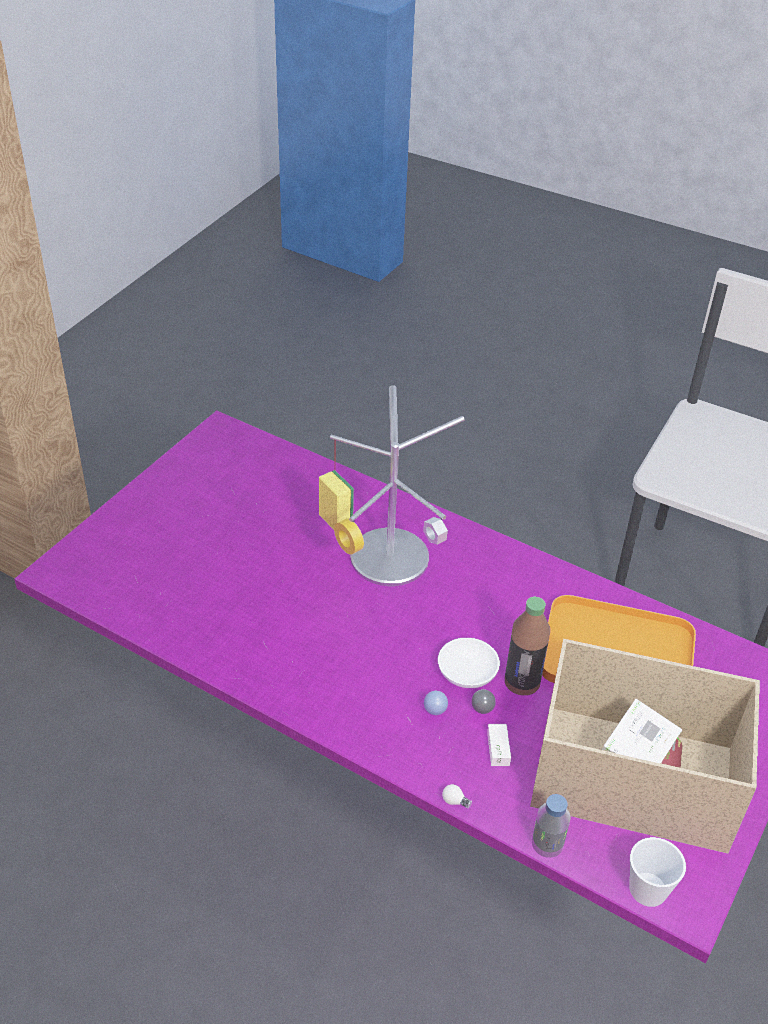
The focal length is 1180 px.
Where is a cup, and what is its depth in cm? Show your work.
Position in the image: (655, 870)
Edge pixels: (656, 905), (658, 838)
Size in pixels = sqrt((658 - 656)^2 + (905 - 838)^2) = 67 px
Physical size ≈ 9.2 cm
Distance = focal length * physical size / size in pixels = 1180 * 9.2 / 67 = 162.0 cm
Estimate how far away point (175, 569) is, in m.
2.156
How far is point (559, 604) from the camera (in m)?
2.117
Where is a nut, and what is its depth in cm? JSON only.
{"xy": [435, 530], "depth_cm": 196.8}
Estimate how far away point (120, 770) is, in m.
2.757
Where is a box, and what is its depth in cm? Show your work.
Position in the image: (643, 734)
Edge pixels: (619, 724), (665, 754)
Size in pixels = sqrt((665 - 619)^2 + (754 - 724)^2) = 55 px
Physical size ≈ 8.0 cm
Distance = focal length * physical size / size in pixels = 1180 * 8.0 / 55 = 171.6 cm
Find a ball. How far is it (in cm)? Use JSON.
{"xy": [483, 701], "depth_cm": 191.0}
